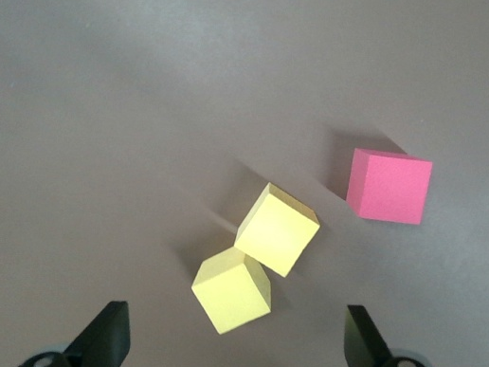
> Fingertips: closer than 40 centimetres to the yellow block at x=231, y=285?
yes
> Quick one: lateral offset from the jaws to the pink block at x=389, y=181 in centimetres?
13.0 centimetres to the right
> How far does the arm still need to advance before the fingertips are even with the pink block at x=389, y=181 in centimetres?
approx. 18.3 centimetres
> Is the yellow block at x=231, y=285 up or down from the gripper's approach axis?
down
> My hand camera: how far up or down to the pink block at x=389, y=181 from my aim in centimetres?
5.0 centimetres up
